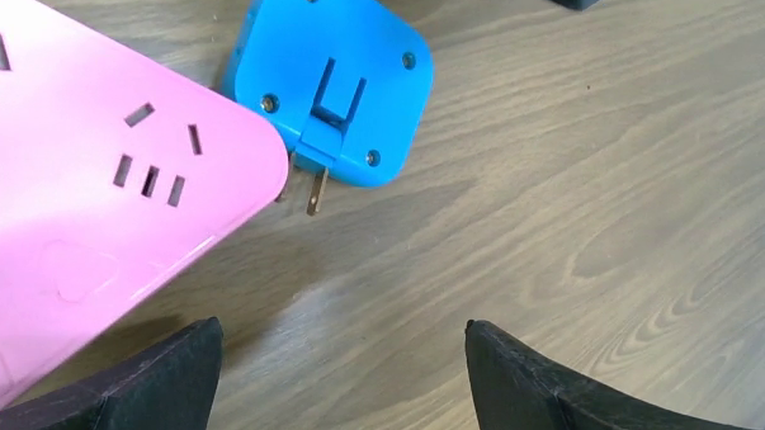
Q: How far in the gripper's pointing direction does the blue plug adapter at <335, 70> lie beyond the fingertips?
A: About 6.7 cm, forward only.
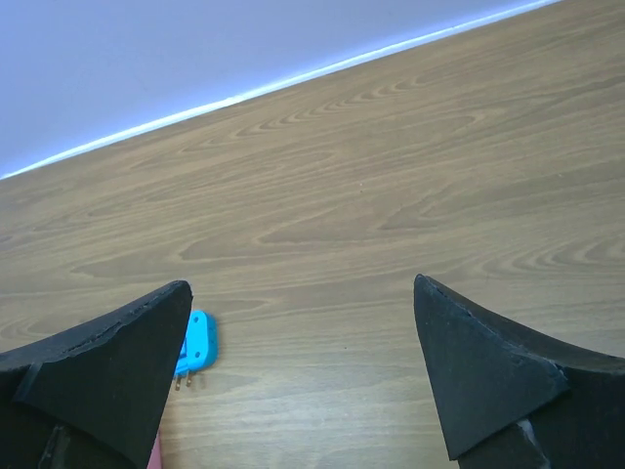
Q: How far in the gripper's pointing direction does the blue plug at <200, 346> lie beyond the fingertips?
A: About 7.5 cm, forward only.
